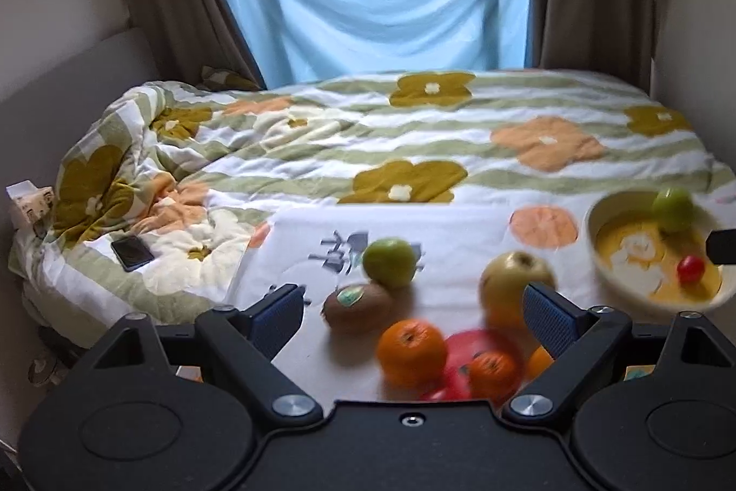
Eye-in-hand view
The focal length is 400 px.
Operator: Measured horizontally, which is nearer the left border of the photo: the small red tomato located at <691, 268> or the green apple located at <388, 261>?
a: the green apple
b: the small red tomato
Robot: a
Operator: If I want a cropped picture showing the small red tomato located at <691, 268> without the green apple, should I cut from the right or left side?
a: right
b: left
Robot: b
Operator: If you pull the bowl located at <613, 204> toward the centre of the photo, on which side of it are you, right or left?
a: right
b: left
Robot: b
